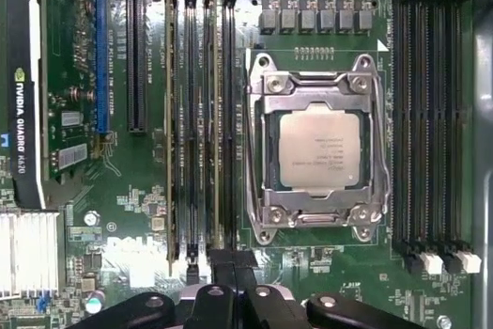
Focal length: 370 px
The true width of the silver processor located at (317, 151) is 1.7 in.
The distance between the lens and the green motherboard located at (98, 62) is 7.4 in.
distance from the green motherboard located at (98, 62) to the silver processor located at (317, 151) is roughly 4.8 in
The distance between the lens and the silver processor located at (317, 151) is 7.7 in.
